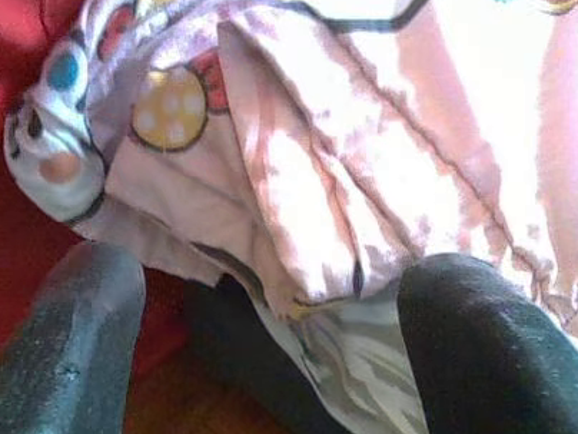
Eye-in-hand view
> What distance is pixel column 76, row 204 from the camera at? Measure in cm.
about 44.7 centimetres
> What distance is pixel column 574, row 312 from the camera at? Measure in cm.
about 37.4 centimetres
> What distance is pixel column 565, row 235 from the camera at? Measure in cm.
about 38.3 centimetres
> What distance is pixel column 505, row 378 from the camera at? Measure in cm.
about 7.1 centimetres
